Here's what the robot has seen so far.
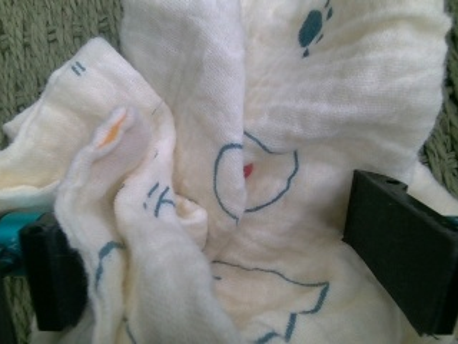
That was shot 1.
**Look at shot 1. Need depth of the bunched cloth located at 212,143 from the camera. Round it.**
The estimated depth of the bunched cloth located at 212,143 from the camera is 9 cm.

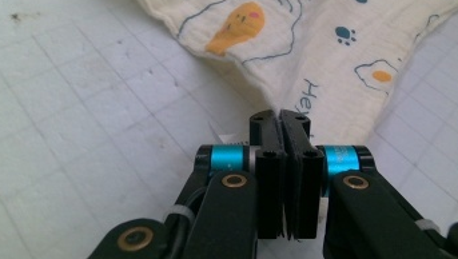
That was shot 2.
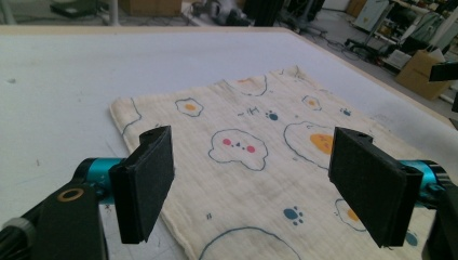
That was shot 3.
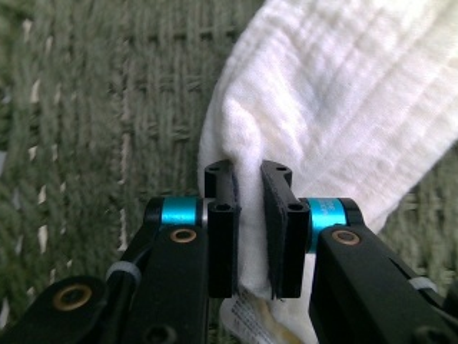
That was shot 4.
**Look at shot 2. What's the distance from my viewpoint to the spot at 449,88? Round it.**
The estimated depth of the spot at 449,88 from the camera is 17 cm.

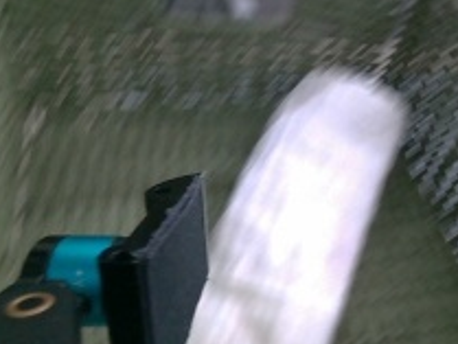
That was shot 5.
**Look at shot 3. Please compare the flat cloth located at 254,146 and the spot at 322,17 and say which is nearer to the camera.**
When the flat cloth located at 254,146 and the spot at 322,17 are compared by distance to the camera, the closer is the flat cloth located at 254,146.

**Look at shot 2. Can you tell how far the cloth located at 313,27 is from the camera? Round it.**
Seen from the camera, the cloth located at 313,27 lies at a depth of 18 cm.

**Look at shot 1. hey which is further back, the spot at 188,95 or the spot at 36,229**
Seen from the camera, of the spot at 188,95 and the spot at 36,229 the further one is the spot at 188,95.

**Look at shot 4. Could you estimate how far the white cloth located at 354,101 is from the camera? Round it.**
Looking through the camera, the white cloth located at 354,101 is about 10 cm away.

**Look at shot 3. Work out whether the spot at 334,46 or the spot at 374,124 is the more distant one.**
Between the spot at 334,46 and the spot at 374,124, the one lying at greater depth is the spot at 334,46.

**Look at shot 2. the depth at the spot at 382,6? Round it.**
The estimated depth of the spot at 382,6 from the camera is 20 cm.

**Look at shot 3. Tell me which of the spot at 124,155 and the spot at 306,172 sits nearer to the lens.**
Of the spot at 124,155 and the spot at 306,172, the one in front from the camera's view is the spot at 124,155.

